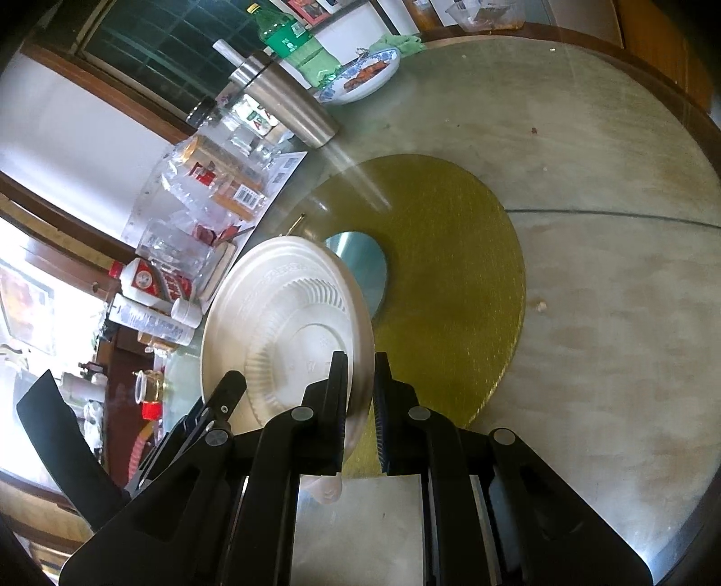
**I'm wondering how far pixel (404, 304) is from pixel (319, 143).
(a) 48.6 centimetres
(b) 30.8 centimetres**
b

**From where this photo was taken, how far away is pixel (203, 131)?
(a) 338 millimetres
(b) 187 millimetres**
a

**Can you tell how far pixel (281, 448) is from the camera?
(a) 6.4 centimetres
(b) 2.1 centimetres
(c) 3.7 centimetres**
a

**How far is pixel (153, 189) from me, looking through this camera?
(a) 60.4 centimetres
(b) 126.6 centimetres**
b

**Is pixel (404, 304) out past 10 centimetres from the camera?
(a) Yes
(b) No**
a

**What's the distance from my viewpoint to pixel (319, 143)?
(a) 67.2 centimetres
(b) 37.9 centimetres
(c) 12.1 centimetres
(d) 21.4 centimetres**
b

